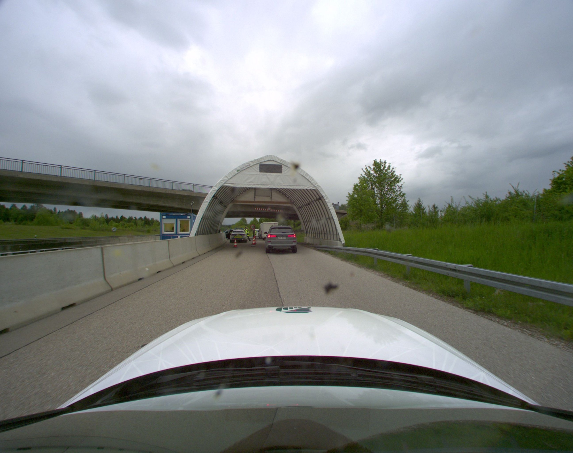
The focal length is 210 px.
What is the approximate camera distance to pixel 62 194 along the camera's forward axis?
23.1 metres

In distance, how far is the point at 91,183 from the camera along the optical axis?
2294cm

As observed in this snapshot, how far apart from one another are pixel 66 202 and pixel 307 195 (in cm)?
3524

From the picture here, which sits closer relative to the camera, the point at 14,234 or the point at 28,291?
the point at 28,291

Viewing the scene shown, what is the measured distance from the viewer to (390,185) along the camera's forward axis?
3007 centimetres

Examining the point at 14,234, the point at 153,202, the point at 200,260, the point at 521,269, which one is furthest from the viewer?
the point at 14,234

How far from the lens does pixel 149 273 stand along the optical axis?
7256mm

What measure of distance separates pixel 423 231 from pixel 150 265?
11.5m

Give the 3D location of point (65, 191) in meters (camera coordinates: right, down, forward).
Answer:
(-24.34, -3.58, 23.24)

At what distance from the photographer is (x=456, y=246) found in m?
8.01

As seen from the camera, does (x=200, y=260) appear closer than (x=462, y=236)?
No

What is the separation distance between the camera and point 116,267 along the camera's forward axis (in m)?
5.92

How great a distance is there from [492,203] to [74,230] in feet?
346

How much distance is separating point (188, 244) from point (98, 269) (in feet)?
20.2

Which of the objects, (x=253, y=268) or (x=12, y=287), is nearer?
(x=12, y=287)

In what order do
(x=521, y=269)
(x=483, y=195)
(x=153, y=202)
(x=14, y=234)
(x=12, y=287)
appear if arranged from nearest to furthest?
(x=12, y=287) → (x=521, y=269) → (x=483, y=195) → (x=153, y=202) → (x=14, y=234)

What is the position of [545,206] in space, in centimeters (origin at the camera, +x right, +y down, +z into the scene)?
(1226, -89, 1033)

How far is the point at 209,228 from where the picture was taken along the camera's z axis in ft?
63.8

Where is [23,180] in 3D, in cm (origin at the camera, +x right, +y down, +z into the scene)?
(-2597, -427, 2083)

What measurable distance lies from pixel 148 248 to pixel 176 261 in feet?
6.51

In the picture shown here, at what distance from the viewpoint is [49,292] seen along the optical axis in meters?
4.10

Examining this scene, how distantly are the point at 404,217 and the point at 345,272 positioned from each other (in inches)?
1034

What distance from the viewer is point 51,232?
5975cm
